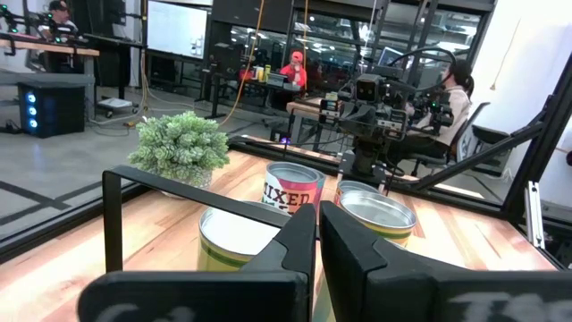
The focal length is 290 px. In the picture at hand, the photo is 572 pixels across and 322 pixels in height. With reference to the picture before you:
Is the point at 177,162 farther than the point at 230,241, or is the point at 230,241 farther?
the point at 177,162

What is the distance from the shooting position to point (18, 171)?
7.443ft

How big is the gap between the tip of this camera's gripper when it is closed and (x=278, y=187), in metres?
0.154

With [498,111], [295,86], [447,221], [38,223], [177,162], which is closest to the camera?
[38,223]

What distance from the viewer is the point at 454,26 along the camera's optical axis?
406.2cm

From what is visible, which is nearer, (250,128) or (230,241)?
(230,241)

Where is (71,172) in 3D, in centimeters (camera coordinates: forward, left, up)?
(242.7, 184.6, -6.9)

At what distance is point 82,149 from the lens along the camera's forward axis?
114.27 inches

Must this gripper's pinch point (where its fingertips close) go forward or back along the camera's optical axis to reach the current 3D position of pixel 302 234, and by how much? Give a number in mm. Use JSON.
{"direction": "back", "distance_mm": 33}

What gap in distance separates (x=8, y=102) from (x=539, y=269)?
4475mm

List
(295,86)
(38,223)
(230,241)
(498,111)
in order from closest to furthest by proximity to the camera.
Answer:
(230,241) < (38,223) < (295,86) < (498,111)

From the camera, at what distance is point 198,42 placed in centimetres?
373.2

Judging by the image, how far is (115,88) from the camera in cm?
441.2

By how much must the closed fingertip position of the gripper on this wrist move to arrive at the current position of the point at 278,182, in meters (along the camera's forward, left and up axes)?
(0.152, 0.020, 0.003)

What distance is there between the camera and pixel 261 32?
164.56 inches

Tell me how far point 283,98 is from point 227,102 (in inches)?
39.64

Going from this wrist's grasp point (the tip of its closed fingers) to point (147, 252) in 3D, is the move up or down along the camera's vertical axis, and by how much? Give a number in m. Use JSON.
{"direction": "down", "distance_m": 0.092}

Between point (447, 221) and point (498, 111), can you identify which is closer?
point (447, 221)

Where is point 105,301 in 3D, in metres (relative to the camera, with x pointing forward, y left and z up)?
(0.036, 0.023, -0.017)

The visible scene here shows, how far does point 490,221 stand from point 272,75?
354.4 centimetres

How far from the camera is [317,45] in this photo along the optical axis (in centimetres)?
415.1

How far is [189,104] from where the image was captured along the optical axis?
15.107ft

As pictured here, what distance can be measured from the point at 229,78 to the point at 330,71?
145.9 cm

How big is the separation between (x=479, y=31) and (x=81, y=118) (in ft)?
17.506

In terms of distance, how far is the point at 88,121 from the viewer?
11.820 feet

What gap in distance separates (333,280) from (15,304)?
33.3cm

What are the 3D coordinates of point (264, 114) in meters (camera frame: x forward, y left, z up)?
(4.514, 0.386, 0.778)
